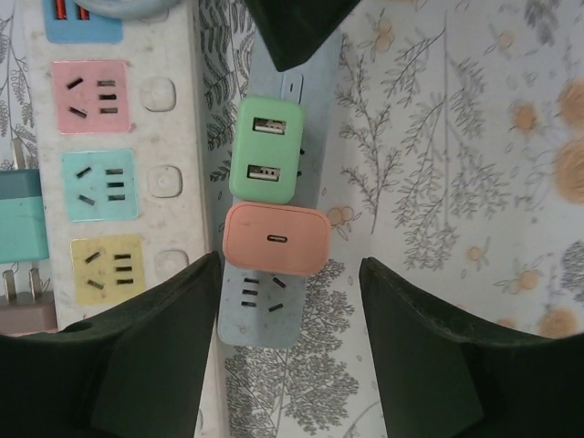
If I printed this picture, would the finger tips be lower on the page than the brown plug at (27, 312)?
no
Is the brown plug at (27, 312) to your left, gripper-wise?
yes
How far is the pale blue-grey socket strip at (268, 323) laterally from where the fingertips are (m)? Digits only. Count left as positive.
0.011
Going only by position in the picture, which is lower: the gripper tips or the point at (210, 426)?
the point at (210, 426)
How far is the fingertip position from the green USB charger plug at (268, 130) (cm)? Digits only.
5.5
